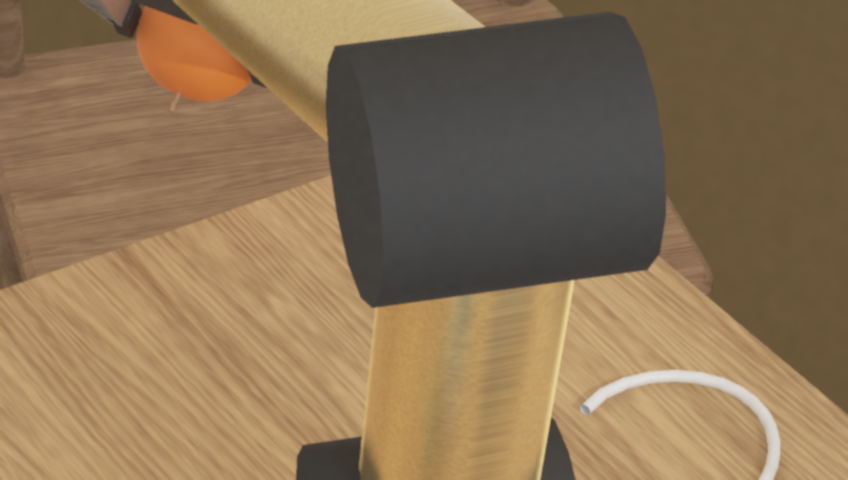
**Question:** The spot at (288, 258) is how far from the spot at (549, 11)? Report lengths in meters.
**Answer:** 0.94 metres.

**Question:** The spot at (127, 201) is how far from the spot at (143, 32)? Report lengths in meters.
**Answer:** 0.72 metres.

**Question:** The spot at (103, 363) is how far from the spot at (125, 2)? Report lengths in meters.
**Answer:** 0.18 metres.

**Question:** Identify whichever of the spot at (143, 32) and the spot at (367, 436) lies farther from the camera.
**Answer:** The spot at (143, 32).

**Question:** Range to the spot at (549, 11)? Report lengths in meters.
**Answer:** 2.66 metres.

**Question:** What's the range from the camera to the spot at (288, 258)? Report lengths in meters.
**Answer:** 1.75 metres.

